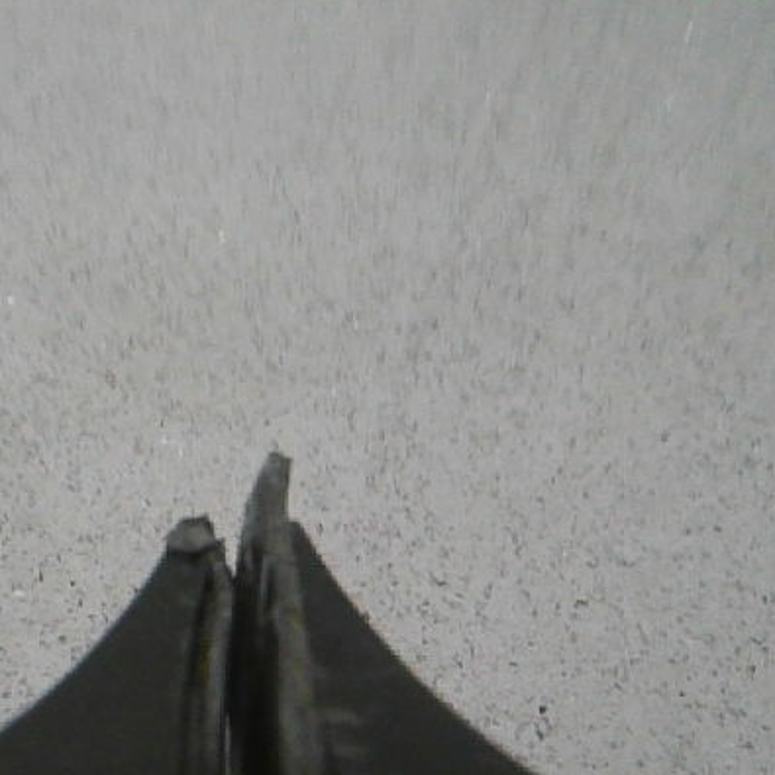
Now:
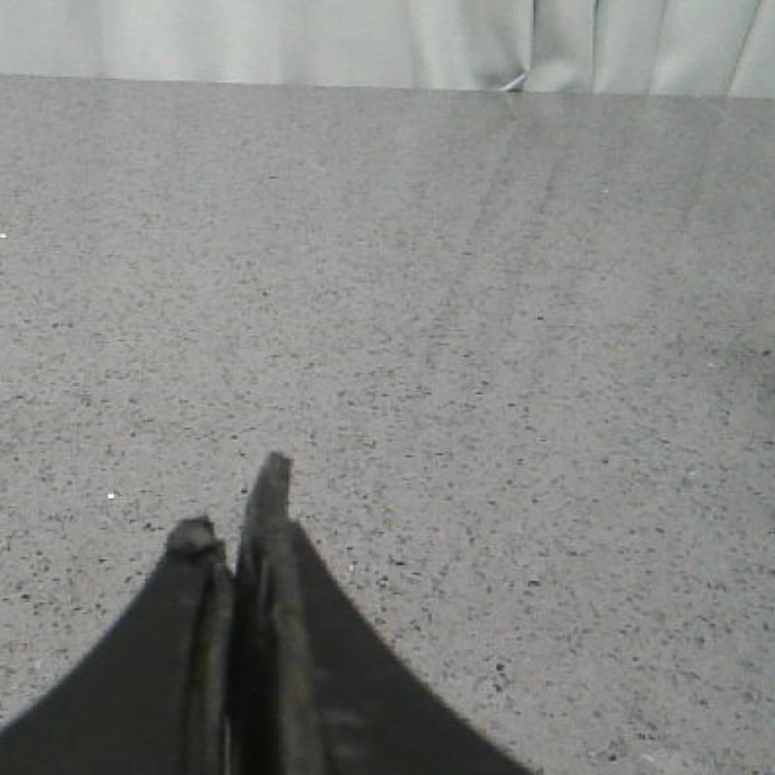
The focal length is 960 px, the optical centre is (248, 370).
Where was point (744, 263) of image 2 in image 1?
out of view
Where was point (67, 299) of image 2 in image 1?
[83, 238]
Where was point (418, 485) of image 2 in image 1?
[462, 479]
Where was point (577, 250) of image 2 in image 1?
[649, 133]
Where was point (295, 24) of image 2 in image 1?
out of view
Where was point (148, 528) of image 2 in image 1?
hidden
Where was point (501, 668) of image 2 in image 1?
[543, 711]
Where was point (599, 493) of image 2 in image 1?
[655, 482]
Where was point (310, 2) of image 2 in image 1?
out of view
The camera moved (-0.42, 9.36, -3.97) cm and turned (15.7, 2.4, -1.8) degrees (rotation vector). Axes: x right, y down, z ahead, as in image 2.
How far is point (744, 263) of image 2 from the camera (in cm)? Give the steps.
Match in image 1: out of view, so can't triangulate
Estimated depth ≈ 55.3 cm
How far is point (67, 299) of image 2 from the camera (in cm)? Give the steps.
Match in image 1: (83, 238)
Lens distortion: small
With the camera's turn undone = (83, 238) rotated by (-15.7, -2.4, 1.8) degrees = (41, 497)
Disparity in y = 497 - 299 = 198 px
Pixels from centre = 497 - 370 = 127 px
Depth = (focal length * move down - pixels from centre * move ahead) / disparity = (960 * 9.36 - 127 * (-3.97)) / 198 = (8985.6 - (-504.19)) / 198 = 9489.79 / 198 = 47.9 cm
